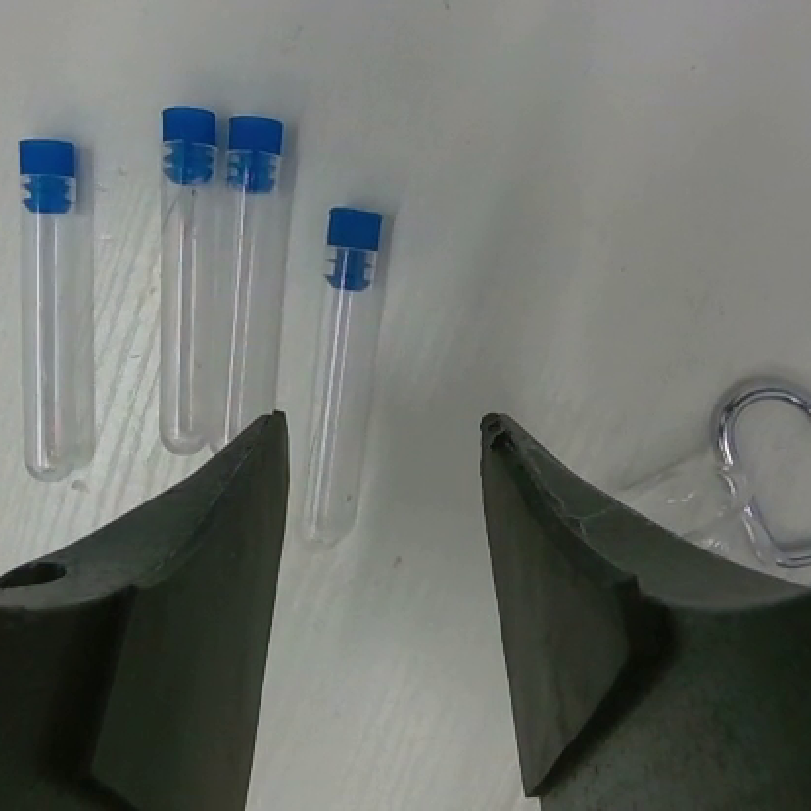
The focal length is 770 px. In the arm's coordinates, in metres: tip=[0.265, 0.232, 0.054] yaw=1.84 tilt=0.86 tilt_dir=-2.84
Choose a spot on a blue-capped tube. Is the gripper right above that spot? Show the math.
Blue-capped tube: pixel (351, 296)
Going straight down, the gripper lands at: (391, 404)
Offset right in the image ≈ -0.010 m
Offset up in the image ≈ 0.028 m
Image right, in the arm's axes = (cos(yaw), sin(yaw)) = (cos(1.84), sin(1.84)) = (-0.266, 0.964)
Image up, in the arm's axes = (-sin(yaw), cos(yaw)) = (-0.964, -0.266)
Move = offset right × image right + offset up × image up = -0.010 × (-0.266, 0.964) + 0.028 × (-0.964, -0.266) = (-0.024, -0.017) m
New position = tip + move = (0.265, 0.232) + (-0.024, -0.017) = (0.241, 0.215) m
Length of the move = √((-0.024)² + (-0.017)²) = 0.029 m
Lined up (within 0.02 m)? 0.029 ≥ 0.02, so no
